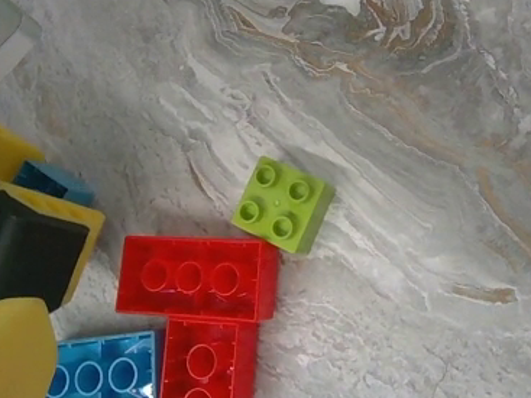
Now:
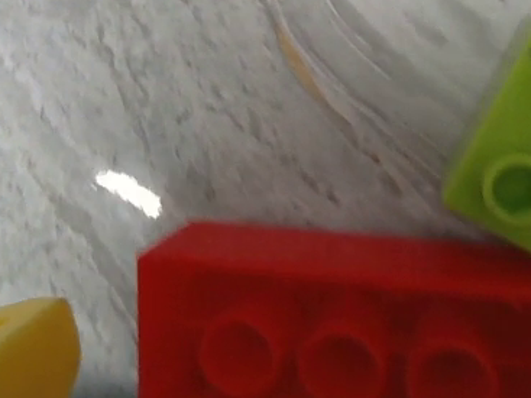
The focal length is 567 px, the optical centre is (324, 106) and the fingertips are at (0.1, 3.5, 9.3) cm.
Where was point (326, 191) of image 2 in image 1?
[203, 228]
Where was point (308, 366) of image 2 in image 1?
[178, 277]
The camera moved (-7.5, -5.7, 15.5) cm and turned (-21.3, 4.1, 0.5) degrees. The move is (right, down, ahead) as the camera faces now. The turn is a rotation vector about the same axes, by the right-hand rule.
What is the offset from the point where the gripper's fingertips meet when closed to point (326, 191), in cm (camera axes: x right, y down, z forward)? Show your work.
In image 1: (203, 228)
Lens distortion: small
Without the rotation = (203, 228) rotated by (21.3, -4.1, -0.5) degrees = (161, 16)
Shift in y = 16 − 191 = -175 px
Pixels from centre = 16 − 106 = -90 px
Depth = (focal length × move down − pixels from centre × move ahead) ÷ shift = (567 × (-5.7) − (-90) × 15.5) ÷ (-175) = (-3231.9 − (-1395)) ÷ (-175) = -1836.9 ÷ (-175) = 10.5 cm
Right of the camera = (x − centre x) × depth ÷ focal length = (326 − 324) × 10.5 ÷ 567 = 0.0 cm
Down from the camera = (y − centre y) × depth ÷ focal length = (191 − 106) × 10.5 ÷ 567 = 1.6 cm
Offset = (right, down, depth) − fingertips = (0.0, 1.6, 10.5) − (0.1, 3.5, 9.3) = (-0.1, -1.9, 1.2) cm
Between the fingers? no
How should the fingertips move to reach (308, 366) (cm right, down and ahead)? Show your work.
In image 1: (178, 277)
Lens distortion: small
Without the rotation = (178, 277) rotated by (21.3, -4.1, -0.5) degrees = (141, 64)
Shift in y = 64 − 366 = -302 px
Pixels from centre = 64 − 106 = -42 px
Depth = (focal length × move down − pixels from centre × move ahead) ÷ shift = (567 × (-5.7) − (-42) × 15.5) ÷ (-302) = (-3231.9 − (-651)) ÷ (-302) = -2580.9 ÷ (-302) = 8.5 cm
Right of the camera = (x − centre x) × depth ÷ focal length = (308 − 324) × 8.5 ÷ 567 = -0.2 cm
Down from the camera = (y − centre y) × depth ÷ focal length = (366 − 106) × 8.5 ÷ 567 = 3.9 cm
Offset = (right, down, depth) − fingertips = (-0.2, 3.9, 8.5) − (0.1, 3.5, 9.3) = (-0.3, 0.4, -0.8) cm
Between the fingers? yes
